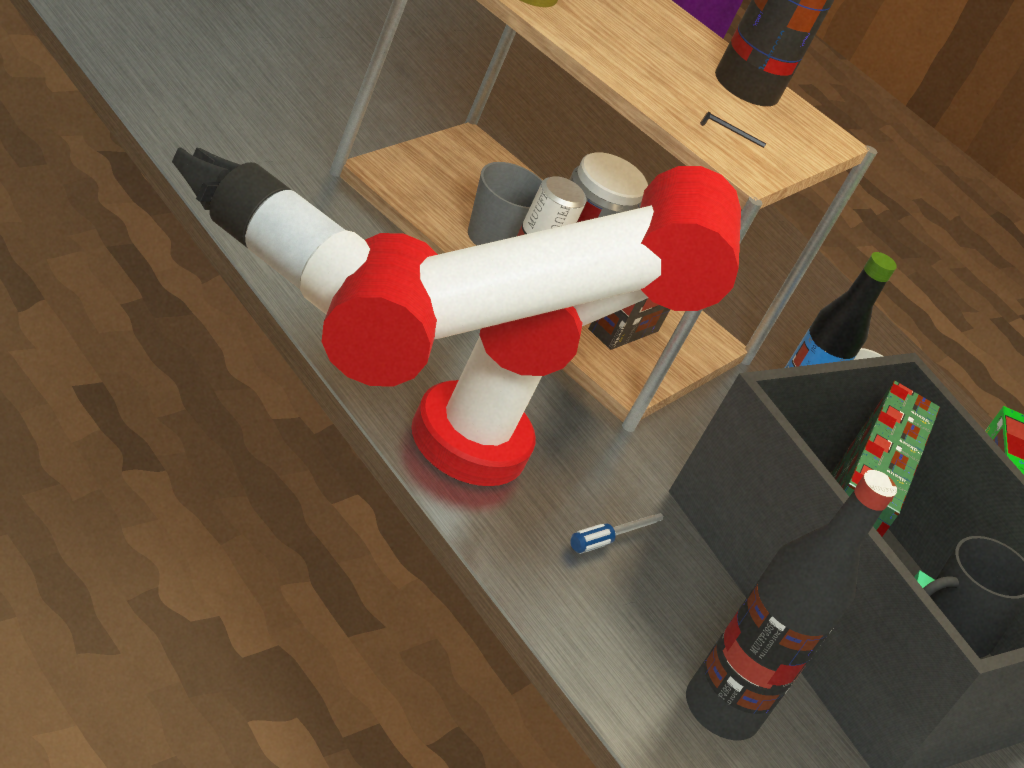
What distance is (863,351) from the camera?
79.25 inches

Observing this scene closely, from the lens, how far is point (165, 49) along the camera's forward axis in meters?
2.09

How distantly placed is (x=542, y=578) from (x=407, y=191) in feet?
1.89

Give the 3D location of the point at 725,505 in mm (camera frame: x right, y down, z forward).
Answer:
(214, 122, 1746)

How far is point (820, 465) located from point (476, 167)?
67.0 cm

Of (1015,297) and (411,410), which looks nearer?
(411,410)

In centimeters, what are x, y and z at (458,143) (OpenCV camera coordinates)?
(-6.6, -29.6, 214.3)

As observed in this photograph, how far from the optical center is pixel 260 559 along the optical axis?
2.37 meters

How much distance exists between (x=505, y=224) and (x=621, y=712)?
0.63 m

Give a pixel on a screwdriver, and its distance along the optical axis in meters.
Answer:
(606,533), 1.696 meters

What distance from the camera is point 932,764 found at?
162.8cm

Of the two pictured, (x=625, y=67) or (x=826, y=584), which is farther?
(x=625, y=67)

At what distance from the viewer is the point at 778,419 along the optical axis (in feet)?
5.51

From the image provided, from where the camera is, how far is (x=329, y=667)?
227.3cm

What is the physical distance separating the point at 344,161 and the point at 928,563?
2.609 ft

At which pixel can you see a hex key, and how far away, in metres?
(731, 128), 1.775 metres

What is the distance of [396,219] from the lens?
6.525ft

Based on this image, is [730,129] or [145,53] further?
[145,53]

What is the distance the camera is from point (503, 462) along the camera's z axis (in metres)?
1.70
